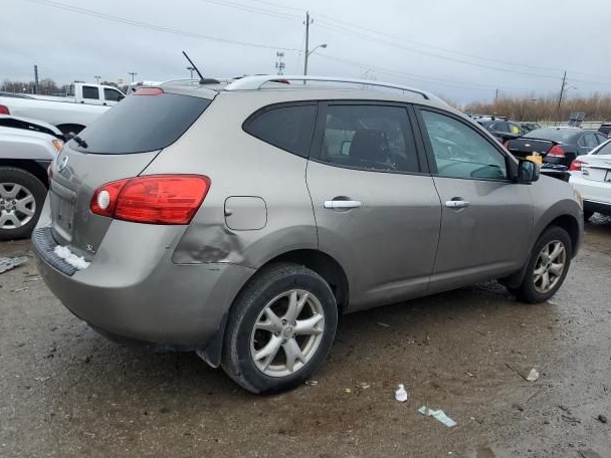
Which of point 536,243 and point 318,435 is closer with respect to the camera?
point 318,435

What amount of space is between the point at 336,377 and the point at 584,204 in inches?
252

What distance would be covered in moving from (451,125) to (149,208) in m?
2.38

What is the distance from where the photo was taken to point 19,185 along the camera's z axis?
5.67 m

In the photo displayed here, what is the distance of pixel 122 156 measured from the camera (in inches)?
105

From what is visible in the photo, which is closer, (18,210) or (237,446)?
(237,446)

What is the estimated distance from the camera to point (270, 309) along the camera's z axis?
2.85m

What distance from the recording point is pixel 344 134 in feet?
10.5

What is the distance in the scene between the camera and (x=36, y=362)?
3246mm

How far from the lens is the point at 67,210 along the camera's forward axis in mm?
2870

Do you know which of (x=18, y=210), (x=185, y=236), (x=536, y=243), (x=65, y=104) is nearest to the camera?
(x=185, y=236)

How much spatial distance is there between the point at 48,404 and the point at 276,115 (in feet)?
6.52

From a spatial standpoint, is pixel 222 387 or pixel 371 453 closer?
pixel 371 453

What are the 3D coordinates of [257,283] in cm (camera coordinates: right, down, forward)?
(-25, 29, 273)

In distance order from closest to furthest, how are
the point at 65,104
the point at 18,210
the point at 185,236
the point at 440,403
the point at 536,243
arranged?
the point at 185,236 → the point at 440,403 → the point at 536,243 → the point at 18,210 → the point at 65,104

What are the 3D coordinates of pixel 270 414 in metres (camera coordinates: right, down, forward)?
(-0.19, 1.00, 2.83)

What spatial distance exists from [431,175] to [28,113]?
9704 millimetres

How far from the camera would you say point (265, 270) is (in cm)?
279

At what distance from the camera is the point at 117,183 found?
8.32 feet

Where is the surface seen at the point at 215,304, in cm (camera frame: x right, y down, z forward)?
(-44, 37, 257)

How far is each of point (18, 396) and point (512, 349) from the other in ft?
10.5

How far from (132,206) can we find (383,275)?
162 cm

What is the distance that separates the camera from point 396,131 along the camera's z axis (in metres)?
3.50
